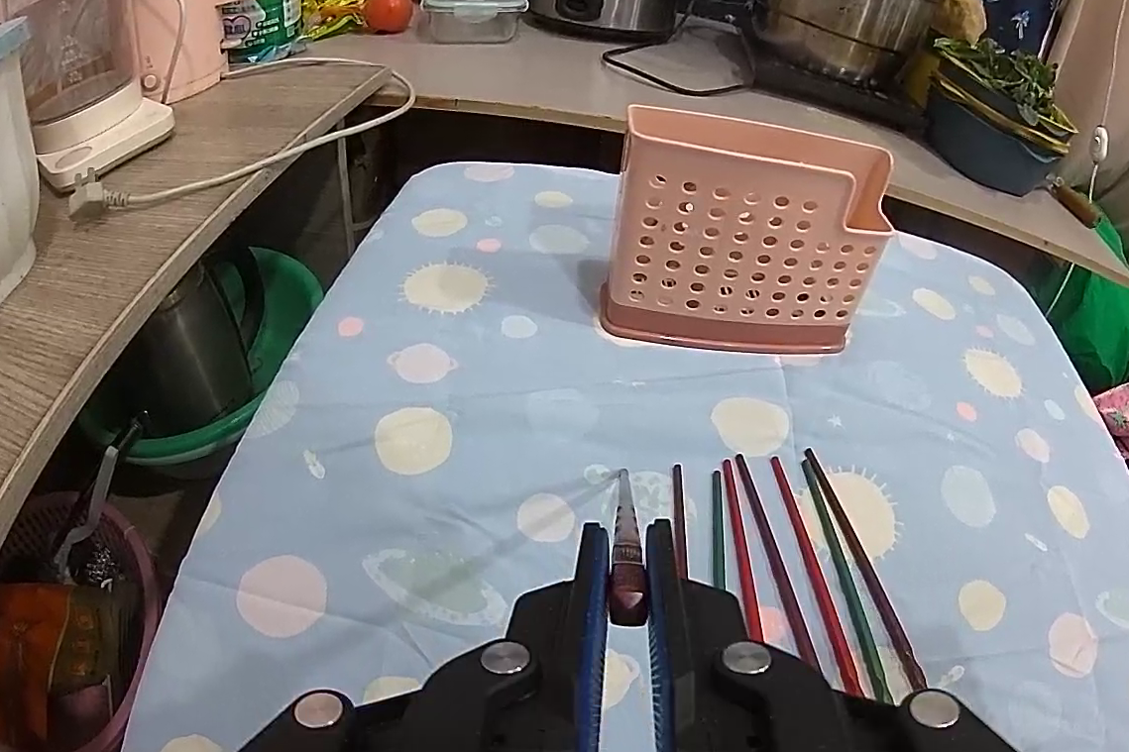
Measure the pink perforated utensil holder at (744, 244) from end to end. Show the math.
Actual size ≈ 16.1 cm
Endpoints: (734, 351), (768, 123)
Size in pixels = sqrt((768 - 734)^2 + (351 - 123)^2) = 231 px
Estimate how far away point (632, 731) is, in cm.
23.9
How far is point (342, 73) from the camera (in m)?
0.556
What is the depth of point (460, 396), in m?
0.360
